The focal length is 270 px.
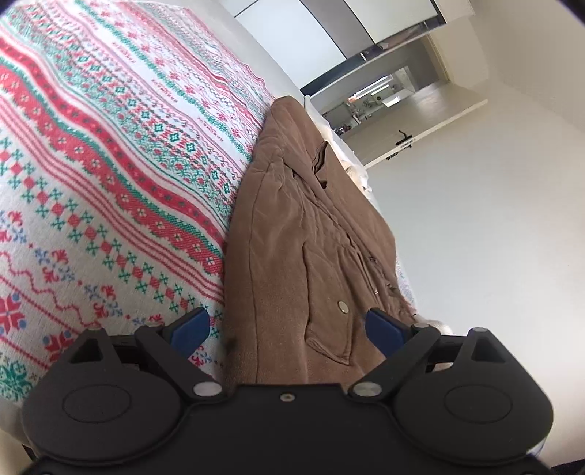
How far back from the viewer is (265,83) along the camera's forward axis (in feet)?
2.32

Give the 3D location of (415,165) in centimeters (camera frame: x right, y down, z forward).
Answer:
(112.5, -71.9, 213.6)

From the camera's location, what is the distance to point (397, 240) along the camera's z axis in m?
1.94

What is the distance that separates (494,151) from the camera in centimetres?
164.2

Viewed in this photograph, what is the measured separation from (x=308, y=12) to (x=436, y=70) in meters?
1.84

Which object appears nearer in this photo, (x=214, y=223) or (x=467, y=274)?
(x=214, y=223)

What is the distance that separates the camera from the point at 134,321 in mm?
115

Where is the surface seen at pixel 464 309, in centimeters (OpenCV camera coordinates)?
(108.5, 37.9, 139.0)

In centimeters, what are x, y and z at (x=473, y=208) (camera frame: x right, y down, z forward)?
(133.2, -27.8, 161.2)

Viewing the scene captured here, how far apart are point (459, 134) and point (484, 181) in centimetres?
60.4

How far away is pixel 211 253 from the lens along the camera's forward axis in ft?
0.60

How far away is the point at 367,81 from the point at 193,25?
3921 mm

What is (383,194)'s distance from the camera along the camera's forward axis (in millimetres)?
2226

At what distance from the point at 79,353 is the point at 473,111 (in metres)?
2.96

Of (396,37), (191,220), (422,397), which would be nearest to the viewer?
(422,397)

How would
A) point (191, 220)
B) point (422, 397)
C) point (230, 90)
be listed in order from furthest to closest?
point (230, 90), point (191, 220), point (422, 397)

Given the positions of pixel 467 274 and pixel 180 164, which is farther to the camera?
pixel 467 274

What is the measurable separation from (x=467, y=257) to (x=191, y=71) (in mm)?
1819

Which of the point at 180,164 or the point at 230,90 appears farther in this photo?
the point at 230,90

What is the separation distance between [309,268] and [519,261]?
1.76 m

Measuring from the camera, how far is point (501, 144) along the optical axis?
161.8cm

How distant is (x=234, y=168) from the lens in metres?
0.27

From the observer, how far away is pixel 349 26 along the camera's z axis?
162.9 centimetres
